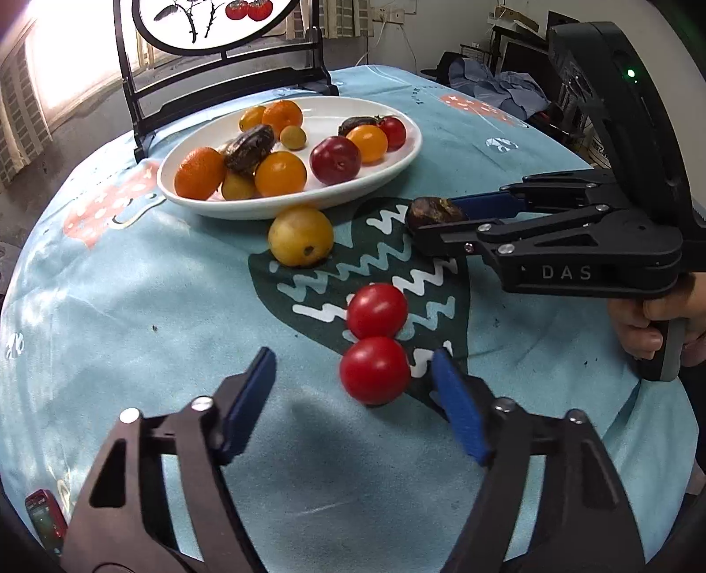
If they were matching objects, which would take up more pixels in this wrist-camera shot, the dark brown fruit seen at (425, 211) or the red tomato seen at (373, 370)?
A) the red tomato B) the dark brown fruit
Answer:
A) the red tomato
In normalised coordinates running from -1 at the right edge to +1 at the left edge, is the blue patterned cloth seen at (136, 299)'s horizontal coordinate negative or positive?
A) positive B) negative
Answer:
A) positive
Would tapping the blue patterned cloth seen at (136, 299) from the left move it closer to the middle of the image?
A) no B) yes
Answer:
B) yes
